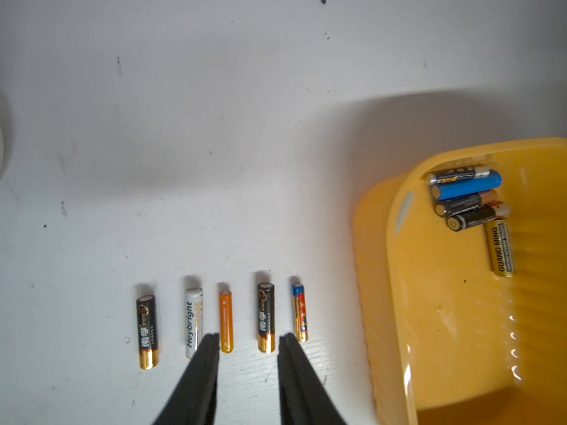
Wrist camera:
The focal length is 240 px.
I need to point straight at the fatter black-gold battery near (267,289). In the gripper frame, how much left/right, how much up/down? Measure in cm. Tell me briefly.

Move the gripper 1.2 centimeters right and 5.2 centimeters down.

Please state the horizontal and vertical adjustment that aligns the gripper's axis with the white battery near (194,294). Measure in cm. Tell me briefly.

Go 4.5 centimeters left and 5.1 centimeters down.

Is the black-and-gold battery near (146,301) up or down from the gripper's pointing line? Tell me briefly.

It's down.

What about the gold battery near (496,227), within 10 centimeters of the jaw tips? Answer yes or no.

No

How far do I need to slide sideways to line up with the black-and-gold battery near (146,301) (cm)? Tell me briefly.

Roughly 8.0 centimeters left for the black-and-gold battery near (146,301).

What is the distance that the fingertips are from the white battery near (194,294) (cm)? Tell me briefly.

Roughly 10.1 centimeters.

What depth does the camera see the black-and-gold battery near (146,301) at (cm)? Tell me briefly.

Roughly 18.2 centimeters.

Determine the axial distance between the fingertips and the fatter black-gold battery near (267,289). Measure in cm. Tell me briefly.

8.0 centimeters from the fingertips.

